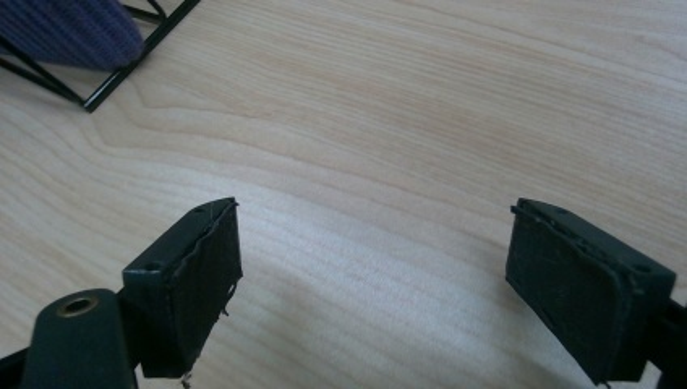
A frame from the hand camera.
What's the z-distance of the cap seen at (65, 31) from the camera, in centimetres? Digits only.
15.8
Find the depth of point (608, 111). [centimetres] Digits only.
12.9
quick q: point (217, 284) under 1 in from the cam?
No
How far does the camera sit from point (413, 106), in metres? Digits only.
0.144
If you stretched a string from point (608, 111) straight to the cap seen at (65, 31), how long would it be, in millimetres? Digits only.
229
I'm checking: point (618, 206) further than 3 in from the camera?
Yes
